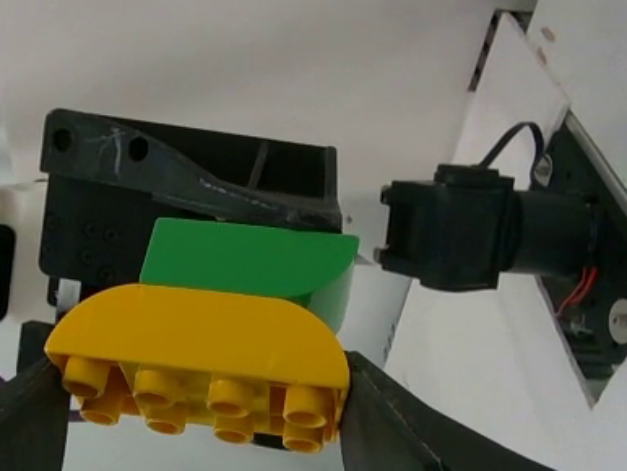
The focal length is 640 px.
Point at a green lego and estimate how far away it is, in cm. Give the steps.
Location: (301, 267)
Edge pixels: (151, 236), (350, 285)
Size in pixels = sqrt((350 - 151)**2 + (285 - 236)**2) = 205 px
True size ~ 4.9 cm
Depth = focal length * true size / size in pixels = 640 * 4.9 / 205 = 15.3 cm
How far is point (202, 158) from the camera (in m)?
0.223
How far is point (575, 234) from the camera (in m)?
0.446
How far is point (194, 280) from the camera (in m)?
0.145
